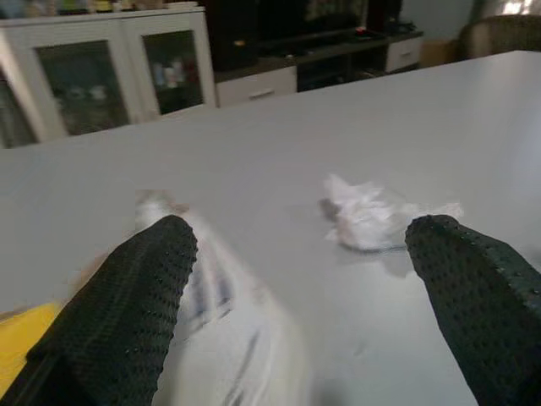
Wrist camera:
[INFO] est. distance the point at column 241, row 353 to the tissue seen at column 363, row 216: 0.146 meters
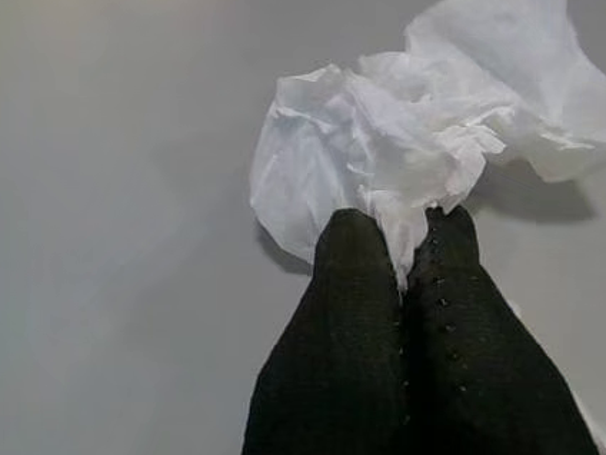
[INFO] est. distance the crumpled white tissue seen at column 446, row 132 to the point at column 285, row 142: 0.034 meters
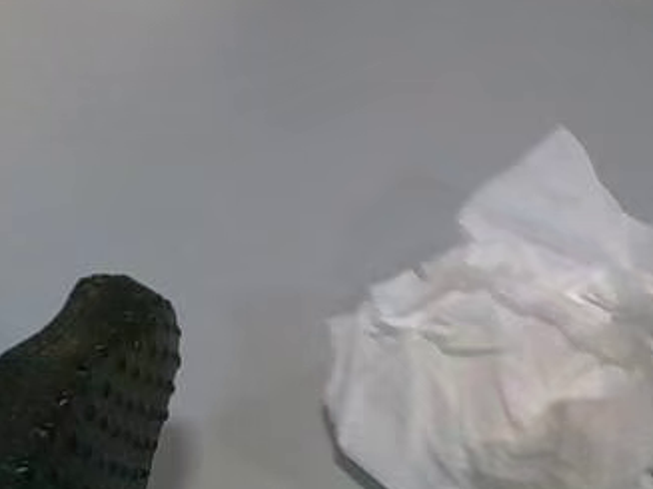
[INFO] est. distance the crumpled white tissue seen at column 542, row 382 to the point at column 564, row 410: 0.006 meters
